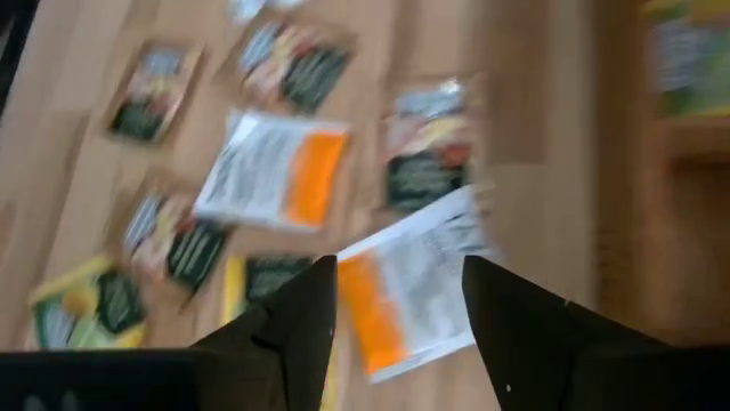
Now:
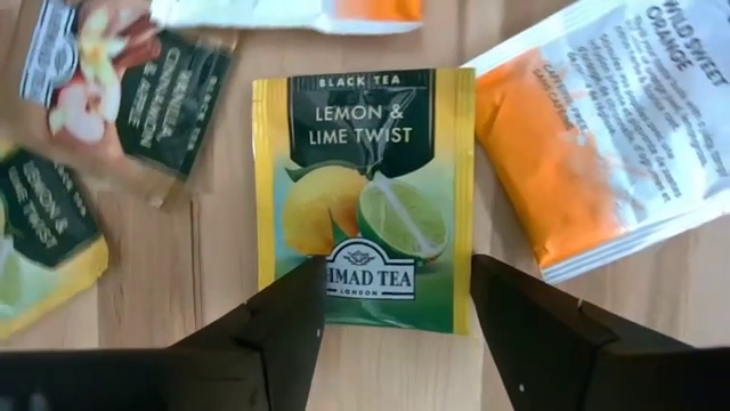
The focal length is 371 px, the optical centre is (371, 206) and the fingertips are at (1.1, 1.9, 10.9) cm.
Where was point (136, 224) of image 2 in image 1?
[163, 319]
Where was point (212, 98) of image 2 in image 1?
[214, 255]
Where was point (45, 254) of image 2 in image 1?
[113, 328]
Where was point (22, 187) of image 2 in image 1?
[109, 290]
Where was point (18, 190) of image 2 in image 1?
[107, 291]
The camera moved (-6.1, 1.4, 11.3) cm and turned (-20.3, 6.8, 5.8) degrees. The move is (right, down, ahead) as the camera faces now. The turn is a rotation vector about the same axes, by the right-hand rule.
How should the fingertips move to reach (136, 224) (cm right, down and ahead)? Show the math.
Same point in image 1: (163, 319)
Lens distortion: too large to triangulate
Depth ~ 9.9 cm
Right of the camera = (x - centre x) * depth / focal length = (136 - 371) * 9.9 / 371 = -6.3 cm
Down from the camera = (y - centre y) * depth / focal length = (224 - 206) * 9.9 / 371 = 0.5 cm
From the fingertips = (right, down, depth) - fingertips = (-6.3, 0.5, 9.9) - (1.1, 1.9, 10.9) = (-7.4, -1.4, -1.0) cm
Is that point where the fingertips would close? no
